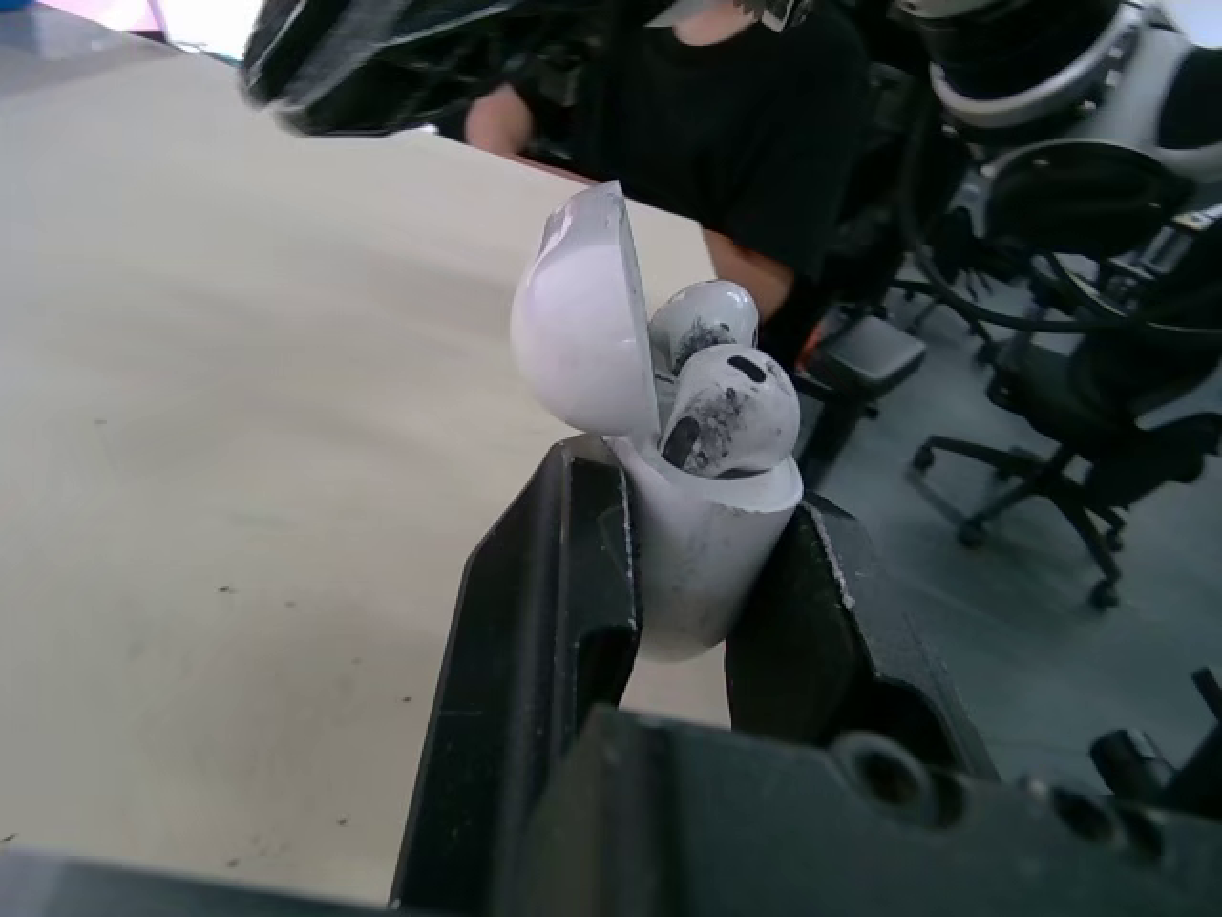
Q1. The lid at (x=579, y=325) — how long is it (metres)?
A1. about 0.024 metres

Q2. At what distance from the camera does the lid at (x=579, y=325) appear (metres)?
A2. about 0.069 metres

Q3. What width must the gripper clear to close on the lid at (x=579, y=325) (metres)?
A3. about 0.013 metres

